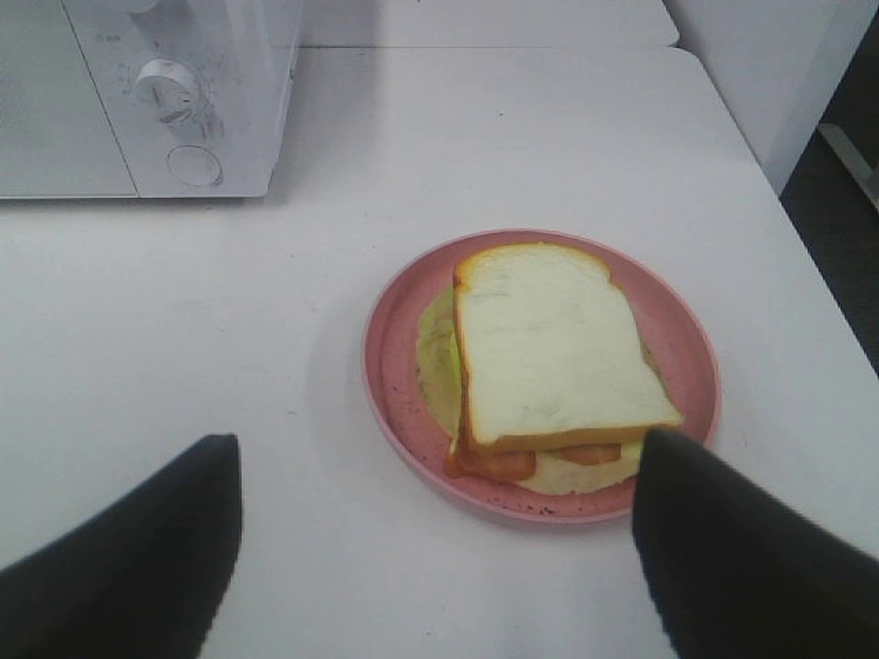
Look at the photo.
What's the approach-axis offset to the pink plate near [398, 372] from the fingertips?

Roughly 27.7 centimeters

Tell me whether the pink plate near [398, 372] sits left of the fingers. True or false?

True

